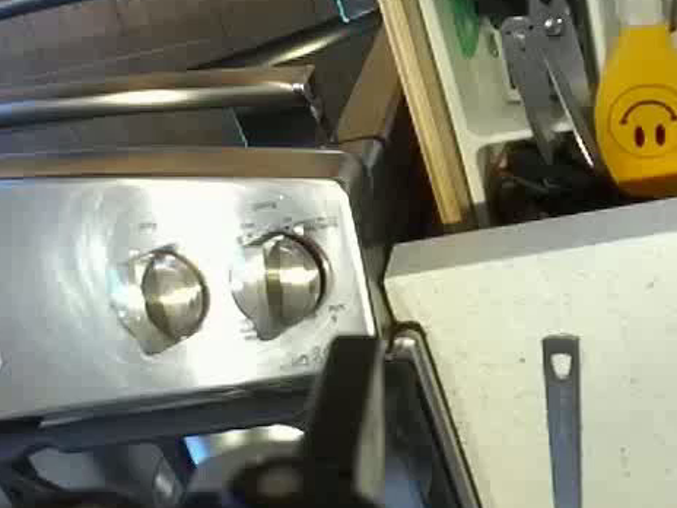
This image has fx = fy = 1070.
Is the camera more than 50 inches away from the spot at (26, 358)? Write 1 for yes and 0 for no. 0
Let me know the depth of the spot at (241, 267). 23.4 inches
From this vantage point, how far off is the spot at (480, 180)? 26.3 inches
Could you estimate how far the spot at (469, 158) is from the camera? 26.1 inches
In this picture, how far from the camera is the spot at (366, 305)? 22.9 inches
